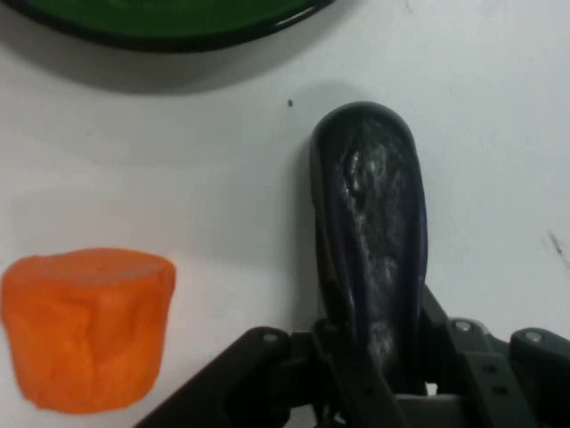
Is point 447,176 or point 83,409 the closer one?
point 83,409

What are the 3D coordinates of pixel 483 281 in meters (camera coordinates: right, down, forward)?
(0.086, 0.030, 0.237)

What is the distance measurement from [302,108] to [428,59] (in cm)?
5.8

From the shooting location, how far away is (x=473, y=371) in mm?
108

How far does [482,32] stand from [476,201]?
71 millimetres

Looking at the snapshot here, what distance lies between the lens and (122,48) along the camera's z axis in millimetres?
205

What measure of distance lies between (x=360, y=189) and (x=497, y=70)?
4.30 inches

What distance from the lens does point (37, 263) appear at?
0.198 meters

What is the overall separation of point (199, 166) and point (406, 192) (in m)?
0.100

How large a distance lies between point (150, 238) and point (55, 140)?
0.057m

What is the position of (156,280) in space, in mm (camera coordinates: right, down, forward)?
(-47, 24, 195)

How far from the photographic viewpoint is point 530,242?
9.30 inches

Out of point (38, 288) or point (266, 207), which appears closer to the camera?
point (38, 288)

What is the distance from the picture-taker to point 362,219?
16.1 cm

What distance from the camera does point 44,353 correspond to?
181mm

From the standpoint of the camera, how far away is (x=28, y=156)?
0.754ft

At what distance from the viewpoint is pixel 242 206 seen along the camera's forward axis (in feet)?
0.764

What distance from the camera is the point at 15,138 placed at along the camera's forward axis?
0.229 meters

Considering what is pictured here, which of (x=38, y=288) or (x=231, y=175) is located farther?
(x=231, y=175)

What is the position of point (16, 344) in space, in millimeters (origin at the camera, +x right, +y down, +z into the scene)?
(-91, 44, 183)

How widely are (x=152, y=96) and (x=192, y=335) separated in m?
0.104
